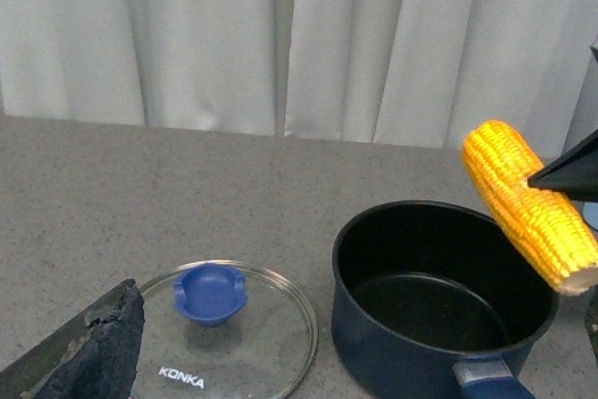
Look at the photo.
Distance from the claw tips to the pot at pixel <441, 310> is estimated at 39.4 centimetres.
Right now, the lid at pixel <230, 334> is 36.0 centimetres from the gripper tips.
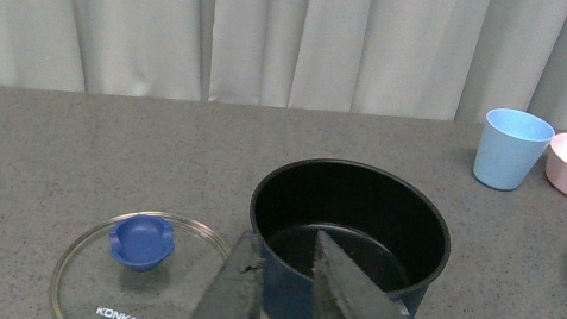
Distance from the claw tips to the pot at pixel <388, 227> is estimated at 40.0 centimetres.
Right now, the lid at pixel <124, 312> is 34.3 centimetres from the gripper tips.
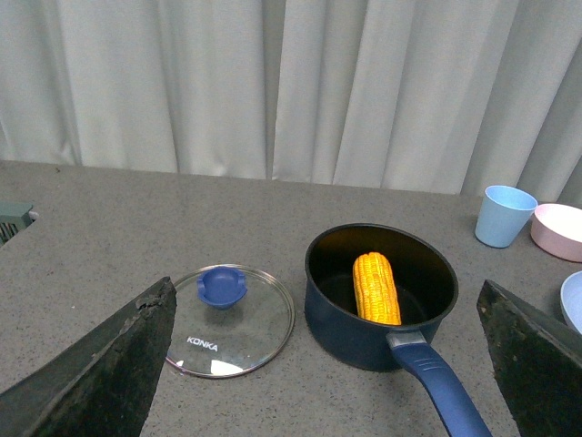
Distance from the claw tips to the pot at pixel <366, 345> is estimated at 28.5 centimetres.
Right now, the lid is 33.4 centimetres from the gripper tips.
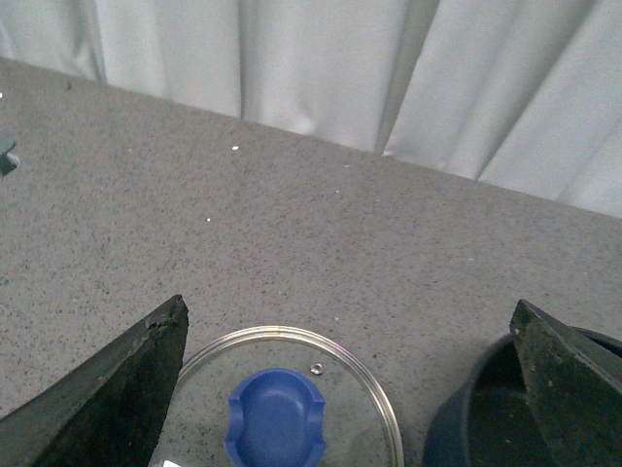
Distance from the claw tips to the lid at pixel <360, 430> is estimated at 19.7 centimetres.
